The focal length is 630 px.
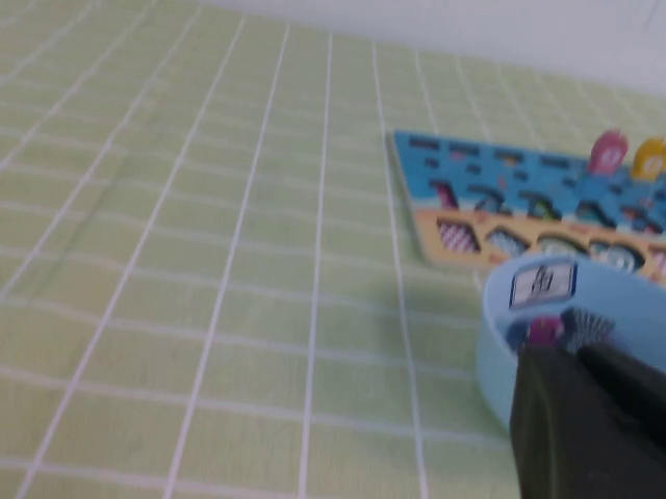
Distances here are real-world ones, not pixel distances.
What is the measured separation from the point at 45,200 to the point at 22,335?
0.107 m

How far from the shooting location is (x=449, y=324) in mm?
329

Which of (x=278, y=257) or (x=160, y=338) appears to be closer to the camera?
(x=160, y=338)

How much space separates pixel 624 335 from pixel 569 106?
0.395 m

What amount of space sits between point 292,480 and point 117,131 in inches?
11.26

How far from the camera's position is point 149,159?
0.406 meters

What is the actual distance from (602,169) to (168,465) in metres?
0.420

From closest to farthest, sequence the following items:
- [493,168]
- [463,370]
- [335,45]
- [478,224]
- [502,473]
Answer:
[502,473] → [463,370] → [478,224] → [493,168] → [335,45]

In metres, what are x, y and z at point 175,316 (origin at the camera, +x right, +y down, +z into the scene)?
(-0.075, 0.029, 0.296)

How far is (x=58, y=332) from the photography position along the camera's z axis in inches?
10.84

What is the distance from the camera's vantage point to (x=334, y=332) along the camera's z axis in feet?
1.008

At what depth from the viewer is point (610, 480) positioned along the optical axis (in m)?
0.068

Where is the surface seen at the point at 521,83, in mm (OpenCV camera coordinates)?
(200, -185, 684)

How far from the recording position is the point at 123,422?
24.5 cm

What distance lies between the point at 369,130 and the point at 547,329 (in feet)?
0.815

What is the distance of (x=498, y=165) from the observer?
491 millimetres

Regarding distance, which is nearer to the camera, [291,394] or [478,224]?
[291,394]

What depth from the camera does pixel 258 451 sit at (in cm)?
24.5

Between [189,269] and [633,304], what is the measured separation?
0.223 meters

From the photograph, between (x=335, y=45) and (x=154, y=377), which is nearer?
(x=154, y=377)

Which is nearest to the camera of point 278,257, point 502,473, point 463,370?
point 502,473

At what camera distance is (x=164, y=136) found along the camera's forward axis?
0.436m

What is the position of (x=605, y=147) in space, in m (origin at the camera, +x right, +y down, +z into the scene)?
(0.213, -0.086, 0.505)
